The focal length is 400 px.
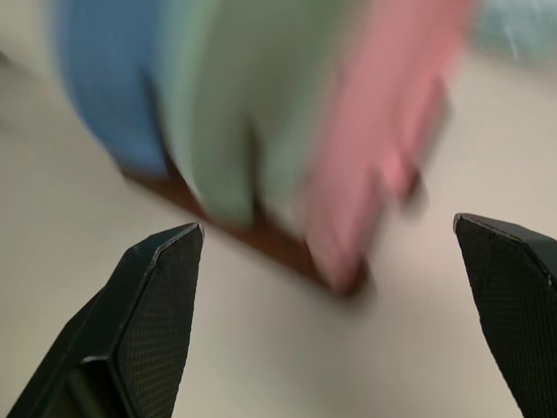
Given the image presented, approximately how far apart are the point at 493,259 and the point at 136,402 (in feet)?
0.239

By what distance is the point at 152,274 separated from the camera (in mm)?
70

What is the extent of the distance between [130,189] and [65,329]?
0.245 meters

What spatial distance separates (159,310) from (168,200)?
8.53 inches

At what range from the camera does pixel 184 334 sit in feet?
0.284

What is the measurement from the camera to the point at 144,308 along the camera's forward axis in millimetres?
66

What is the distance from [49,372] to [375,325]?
19.4 centimetres

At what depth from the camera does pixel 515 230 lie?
79 millimetres

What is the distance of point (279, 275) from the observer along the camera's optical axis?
0.249m

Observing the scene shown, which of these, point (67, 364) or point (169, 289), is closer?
point (67, 364)

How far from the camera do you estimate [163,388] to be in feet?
0.238

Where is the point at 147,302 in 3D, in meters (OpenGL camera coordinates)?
(-0.022, -0.016, -0.067)

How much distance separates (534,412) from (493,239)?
1.29 inches

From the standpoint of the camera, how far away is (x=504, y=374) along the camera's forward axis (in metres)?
0.078

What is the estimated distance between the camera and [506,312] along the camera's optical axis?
0.077 meters

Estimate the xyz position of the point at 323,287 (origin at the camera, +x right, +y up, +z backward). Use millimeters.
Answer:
(28, -48, -243)

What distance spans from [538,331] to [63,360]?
7.7cm

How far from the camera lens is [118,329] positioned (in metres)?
0.060

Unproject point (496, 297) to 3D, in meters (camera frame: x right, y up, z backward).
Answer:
(0.046, -0.018, -0.081)
